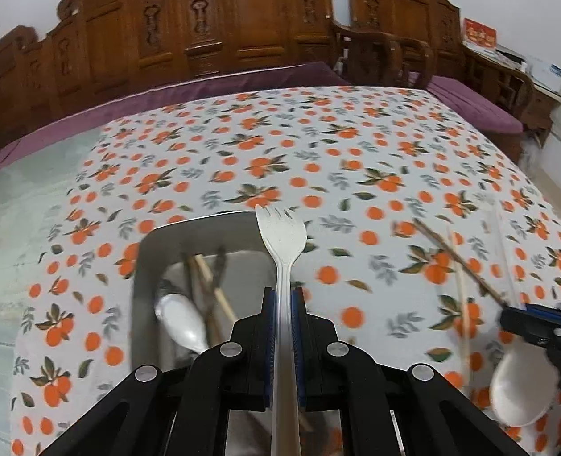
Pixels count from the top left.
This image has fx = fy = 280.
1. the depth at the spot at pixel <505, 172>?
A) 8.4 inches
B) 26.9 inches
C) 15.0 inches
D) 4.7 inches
C) 15.0 inches
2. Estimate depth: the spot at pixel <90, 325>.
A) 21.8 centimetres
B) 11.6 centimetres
A) 21.8 centimetres
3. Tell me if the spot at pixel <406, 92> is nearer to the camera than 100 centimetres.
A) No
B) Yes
B) Yes
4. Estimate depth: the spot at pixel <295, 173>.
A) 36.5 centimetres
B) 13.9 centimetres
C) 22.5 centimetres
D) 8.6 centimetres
A) 36.5 centimetres
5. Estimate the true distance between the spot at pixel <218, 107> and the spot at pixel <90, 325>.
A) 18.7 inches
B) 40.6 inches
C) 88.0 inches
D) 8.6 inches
A) 18.7 inches
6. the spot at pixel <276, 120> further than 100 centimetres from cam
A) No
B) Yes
A) No
